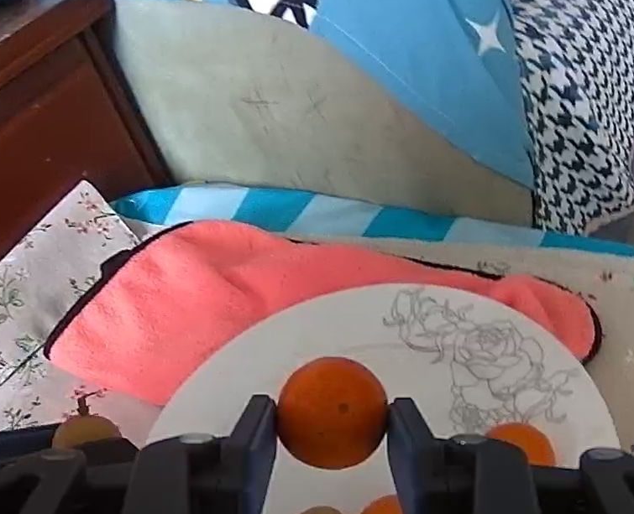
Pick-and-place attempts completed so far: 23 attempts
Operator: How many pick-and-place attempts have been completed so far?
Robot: 23 attempts
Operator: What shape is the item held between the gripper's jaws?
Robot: It is round, like a ball.
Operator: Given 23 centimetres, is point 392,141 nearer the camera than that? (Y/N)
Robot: N.
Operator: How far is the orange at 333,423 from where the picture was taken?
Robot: 13.6 centimetres.
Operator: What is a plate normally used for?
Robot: Serving or holding food
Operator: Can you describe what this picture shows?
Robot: A black gripper holds an orange fruit above a white plate with a floral line drawing, with a pink cloth lying behind it and patterned fabrics in the background.
